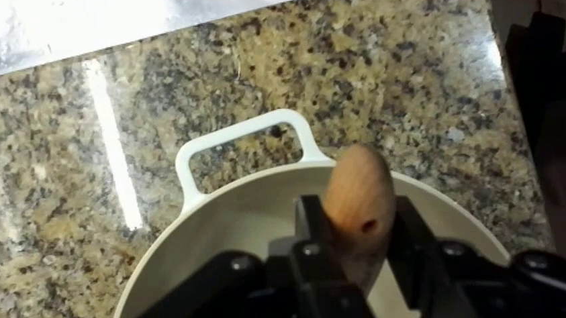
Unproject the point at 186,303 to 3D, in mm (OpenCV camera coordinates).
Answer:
(-21, 32, 106)

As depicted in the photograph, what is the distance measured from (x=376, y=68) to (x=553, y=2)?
3.711ft

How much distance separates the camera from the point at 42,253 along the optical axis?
371 millimetres

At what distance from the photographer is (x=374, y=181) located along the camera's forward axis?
5.99 inches

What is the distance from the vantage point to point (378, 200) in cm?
15.1

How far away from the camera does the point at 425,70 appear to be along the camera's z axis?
0.388 meters

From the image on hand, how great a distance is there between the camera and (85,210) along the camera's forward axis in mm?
373

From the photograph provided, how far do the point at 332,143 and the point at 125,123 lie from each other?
0.160m

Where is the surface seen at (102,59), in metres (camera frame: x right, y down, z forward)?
(-0.138, -0.076, 0.378)

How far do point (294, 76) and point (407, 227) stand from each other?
0.251m

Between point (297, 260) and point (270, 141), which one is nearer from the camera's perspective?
point (297, 260)

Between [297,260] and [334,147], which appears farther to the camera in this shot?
[334,147]

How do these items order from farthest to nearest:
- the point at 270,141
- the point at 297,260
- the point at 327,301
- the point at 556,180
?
the point at 556,180
the point at 270,141
the point at 297,260
the point at 327,301

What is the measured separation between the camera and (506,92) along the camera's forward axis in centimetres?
39.0

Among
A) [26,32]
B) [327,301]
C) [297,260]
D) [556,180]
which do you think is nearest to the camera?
[327,301]

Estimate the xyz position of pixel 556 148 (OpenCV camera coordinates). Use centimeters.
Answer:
(68.9, -2.5, 126.6)

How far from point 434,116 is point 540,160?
3.372 feet

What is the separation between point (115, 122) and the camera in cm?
37.6

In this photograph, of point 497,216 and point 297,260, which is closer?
point 297,260

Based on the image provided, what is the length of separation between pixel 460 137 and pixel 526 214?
3.10 inches

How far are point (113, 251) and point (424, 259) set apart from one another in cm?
29.6

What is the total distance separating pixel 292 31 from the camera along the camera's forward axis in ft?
1.262

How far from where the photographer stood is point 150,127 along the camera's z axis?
0.377m
